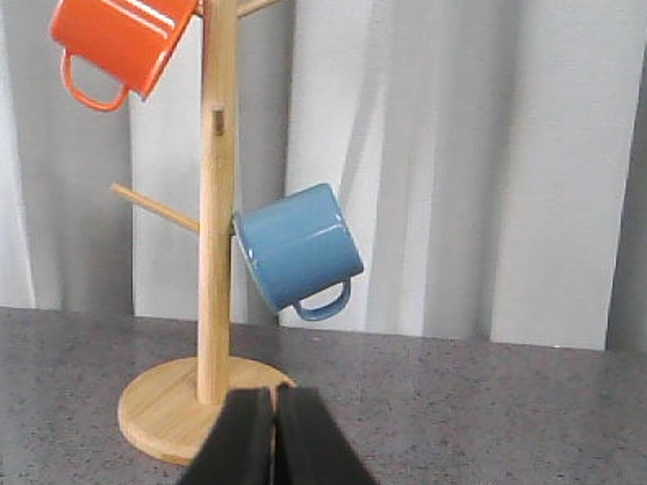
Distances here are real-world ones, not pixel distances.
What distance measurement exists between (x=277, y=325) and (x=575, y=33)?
1.083 ft

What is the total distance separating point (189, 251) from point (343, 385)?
0.653ft

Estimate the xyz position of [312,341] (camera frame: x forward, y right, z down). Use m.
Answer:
(0.670, -0.010, 0.083)

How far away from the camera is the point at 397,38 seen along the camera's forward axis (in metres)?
0.61

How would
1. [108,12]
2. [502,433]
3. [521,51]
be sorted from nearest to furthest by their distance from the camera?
1. [108,12]
2. [502,433]
3. [521,51]

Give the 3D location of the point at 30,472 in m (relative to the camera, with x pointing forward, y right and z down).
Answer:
(0.485, -0.180, 0.141)

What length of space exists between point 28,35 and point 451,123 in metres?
0.35

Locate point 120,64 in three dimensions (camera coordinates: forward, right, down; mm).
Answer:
(463, -118, -103)

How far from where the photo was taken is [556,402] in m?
0.61

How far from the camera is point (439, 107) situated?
632 millimetres

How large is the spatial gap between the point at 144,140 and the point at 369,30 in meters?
0.21

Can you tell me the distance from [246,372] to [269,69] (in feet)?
0.79

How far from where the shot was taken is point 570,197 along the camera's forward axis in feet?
2.11

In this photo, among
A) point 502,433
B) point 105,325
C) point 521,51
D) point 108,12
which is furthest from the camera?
point 105,325

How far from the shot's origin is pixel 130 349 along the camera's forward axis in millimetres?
637

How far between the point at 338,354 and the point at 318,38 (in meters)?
0.25

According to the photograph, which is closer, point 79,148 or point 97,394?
point 97,394

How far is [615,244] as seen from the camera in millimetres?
655

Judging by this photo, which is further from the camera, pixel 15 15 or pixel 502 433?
pixel 15 15

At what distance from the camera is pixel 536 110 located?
625 mm

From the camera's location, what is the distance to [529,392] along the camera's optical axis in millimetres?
617

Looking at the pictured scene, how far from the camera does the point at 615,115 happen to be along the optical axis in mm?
616

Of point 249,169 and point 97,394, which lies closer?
point 97,394
